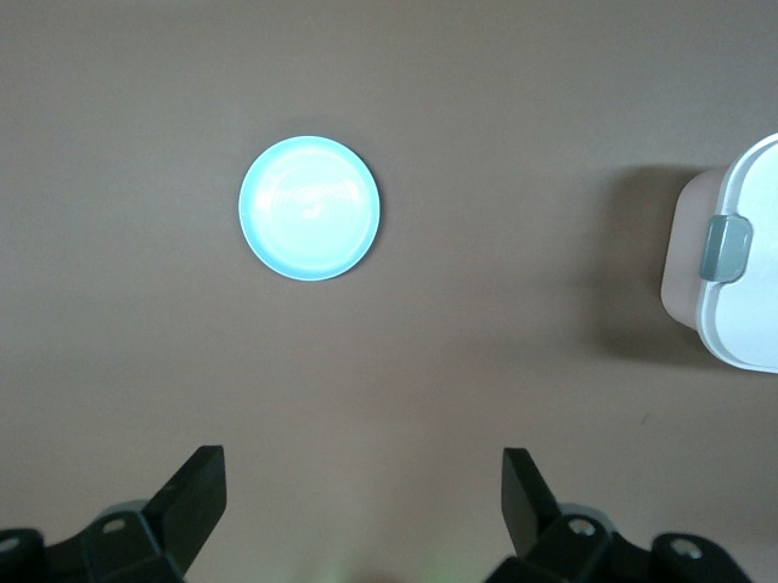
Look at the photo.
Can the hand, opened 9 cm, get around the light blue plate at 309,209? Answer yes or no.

no

